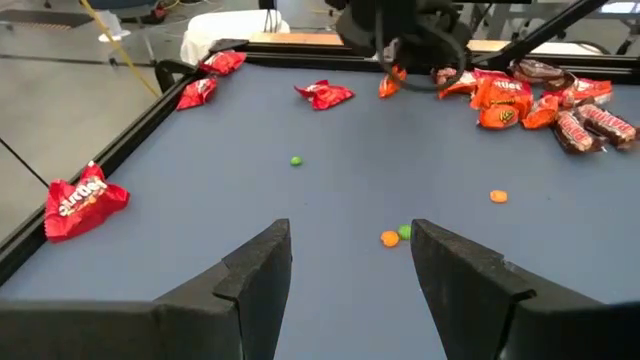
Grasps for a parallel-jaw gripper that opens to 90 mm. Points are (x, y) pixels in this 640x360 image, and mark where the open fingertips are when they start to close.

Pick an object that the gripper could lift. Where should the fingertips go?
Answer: [[41, 203], [117, 193]]

